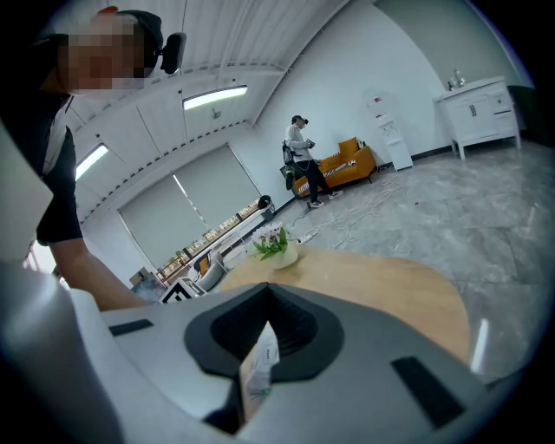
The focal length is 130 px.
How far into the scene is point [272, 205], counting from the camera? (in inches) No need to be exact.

151 in

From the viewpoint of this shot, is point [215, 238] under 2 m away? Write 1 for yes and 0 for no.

0

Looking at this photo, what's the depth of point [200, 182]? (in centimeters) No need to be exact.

324 cm

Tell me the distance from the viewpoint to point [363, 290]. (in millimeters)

260 mm

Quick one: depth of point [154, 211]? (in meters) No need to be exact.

2.70 m

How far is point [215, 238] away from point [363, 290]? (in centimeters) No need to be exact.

364 cm

